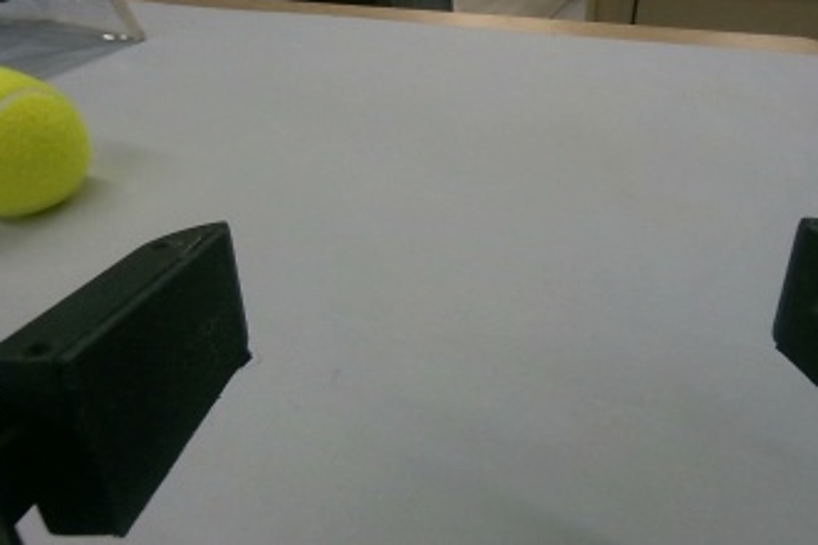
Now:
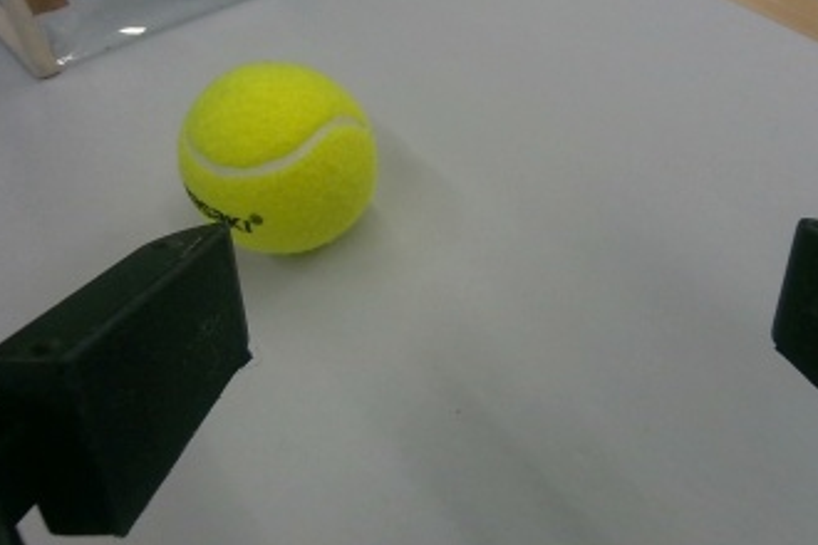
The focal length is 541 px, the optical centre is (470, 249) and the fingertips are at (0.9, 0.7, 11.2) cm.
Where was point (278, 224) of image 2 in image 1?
out of view
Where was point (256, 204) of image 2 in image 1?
out of view
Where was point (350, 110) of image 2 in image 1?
[43, 87]
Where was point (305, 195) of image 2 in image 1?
[10, 136]
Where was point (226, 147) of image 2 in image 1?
out of view
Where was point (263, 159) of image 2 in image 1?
out of view
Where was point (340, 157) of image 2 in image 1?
[38, 110]
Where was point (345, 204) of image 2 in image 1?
[55, 147]
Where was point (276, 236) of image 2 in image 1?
out of view
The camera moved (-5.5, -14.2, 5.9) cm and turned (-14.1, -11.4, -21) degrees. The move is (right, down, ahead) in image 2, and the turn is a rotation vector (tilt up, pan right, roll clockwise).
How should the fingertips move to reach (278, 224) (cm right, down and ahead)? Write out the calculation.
Match in image 1: out of view, so can't triangulate
Depth by eye ≈ 17.2 cm
Right of the camera = (x − centre x) × depth / focal length = (278 − 470) × 17.2 / 541 = -6.1 cm
Down from the camera = (y − centre y) × depth / focal length = (224 − 249) × 17.2 / 541 = -0.8 cm
From the fingertips = (right, down, depth) − fingertips = (-6.1, -0.8, 17.2) − (0.9, 0.7, 11.2) = (-7.0, -1.5, 6.0) cm
Is that point where the fingertips would close? no
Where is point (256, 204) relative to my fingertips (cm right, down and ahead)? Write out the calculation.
Match in image 1: out of view, so can't triangulate
Depth by eye ≈ 16.6 cm
Right of the camera = (x − centre x) × depth / focal length = (256 − 470) × 16.6 / 541 = -6.6 cm
Down from the camera = (y − centre y) × depth / focal length = (204 − 249) × 16.6 / 541 = -1.4 cm
From the fingertips = (right, down, depth) − fingertips = (-6.6, -1.4, 16.6) − (0.9, 0.7, 11.2) = (-7.5, -2.1, 5.4) cm
Is that point where the fingertips would close? no
